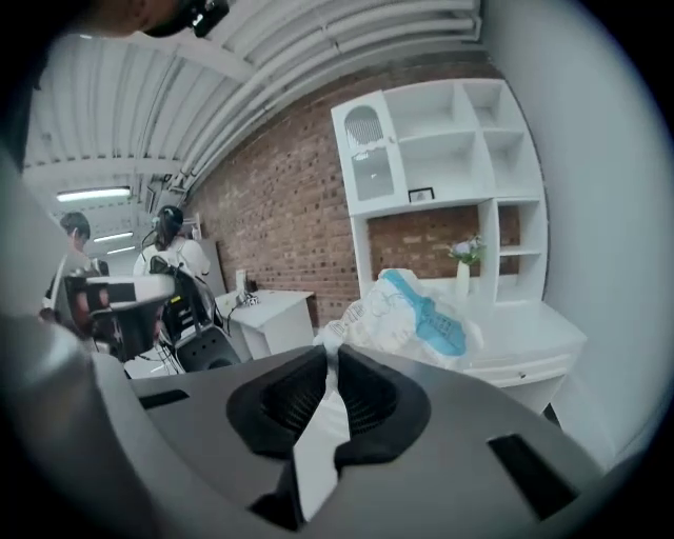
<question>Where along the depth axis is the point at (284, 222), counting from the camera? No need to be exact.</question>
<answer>roughly 136cm</answer>
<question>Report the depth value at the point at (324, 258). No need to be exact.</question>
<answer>roughly 126cm</answer>
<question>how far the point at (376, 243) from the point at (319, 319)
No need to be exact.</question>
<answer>roughly 85cm</answer>
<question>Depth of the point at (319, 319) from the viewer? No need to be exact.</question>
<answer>roughly 142cm</answer>
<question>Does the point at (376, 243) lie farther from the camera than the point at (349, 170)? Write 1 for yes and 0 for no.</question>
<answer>1</answer>
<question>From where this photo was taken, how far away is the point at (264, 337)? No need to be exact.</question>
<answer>roughly 92cm</answer>
